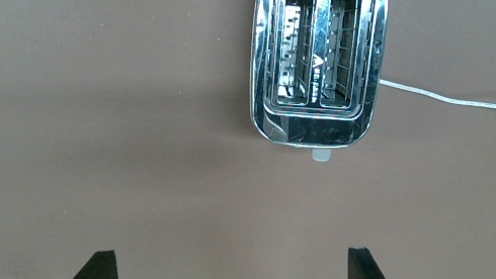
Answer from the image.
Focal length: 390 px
In the wrist camera image, the vertical offset of the toaster from the gripper's pointing line is 0.091 metres up.
Projected onto the approach axis, the distance from the fingertips to the toaster comes to 0.314 metres.
Lining my fingers up with the toaster takes a sideways move of 0.090 metres to the right.
